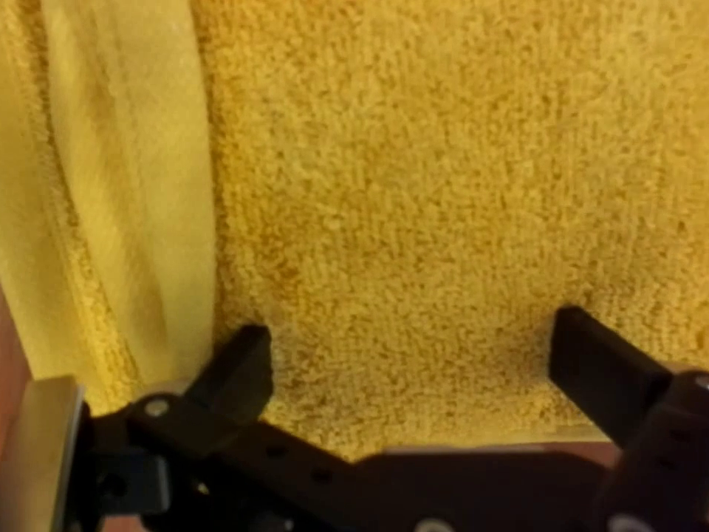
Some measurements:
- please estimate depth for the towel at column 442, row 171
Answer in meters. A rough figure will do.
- around 0.14 metres
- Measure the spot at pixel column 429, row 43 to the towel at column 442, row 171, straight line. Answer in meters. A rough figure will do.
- around 0.03 metres
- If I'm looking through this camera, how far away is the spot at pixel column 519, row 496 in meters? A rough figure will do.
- around 0.09 metres
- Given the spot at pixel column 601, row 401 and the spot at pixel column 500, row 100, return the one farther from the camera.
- the spot at pixel column 500, row 100
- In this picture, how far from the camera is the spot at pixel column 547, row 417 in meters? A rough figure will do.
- around 0.10 metres
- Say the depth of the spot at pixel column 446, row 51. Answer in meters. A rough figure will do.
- around 0.13 metres
